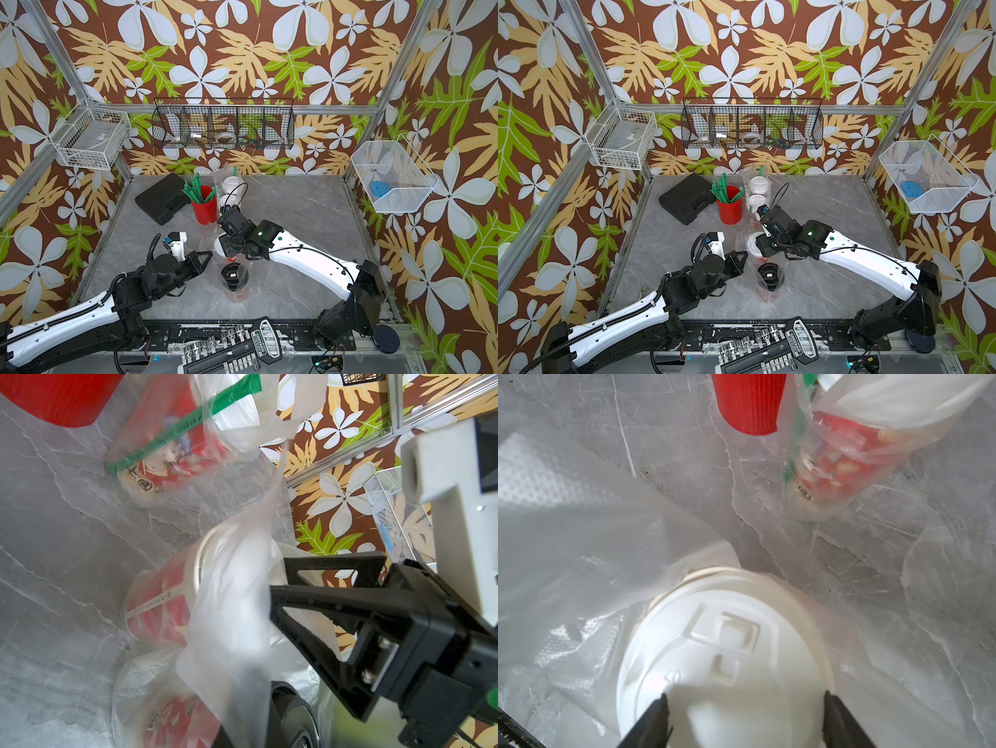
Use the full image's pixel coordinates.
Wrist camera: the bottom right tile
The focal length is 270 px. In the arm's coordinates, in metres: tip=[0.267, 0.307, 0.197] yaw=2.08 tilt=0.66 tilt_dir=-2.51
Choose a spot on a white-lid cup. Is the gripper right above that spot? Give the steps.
White-lid cup: pixel (721, 651)
Spot straight below the gripper: (739, 715)
Error right in the image ≈ -0.005 m
Error up in the image ≈ 0.021 m
Image right, in the arm's axes = (cos(yaw), sin(yaw)) = (cos(2.08), sin(2.08)) = (-0.487, 0.873)
Image up, in the arm's axes = (-sin(yaw), cos(yaw)) = (-0.873, -0.487)
Move = error right × image right + error up × image up = -0.005 × (-0.487, 0.873) + 0.021 × (-0.873, -0.487) = (-0.016, -0.015) m
New position = tip + move = (0.267, 0.307) + (-0.016, -0.015) = (0.251, 0.292) m
Distance to move = √((-0.016)² + (-0.015)²) = 0.022 m
Lined up (within 0.02 m)? 0.022 ≥ 0.02, so no
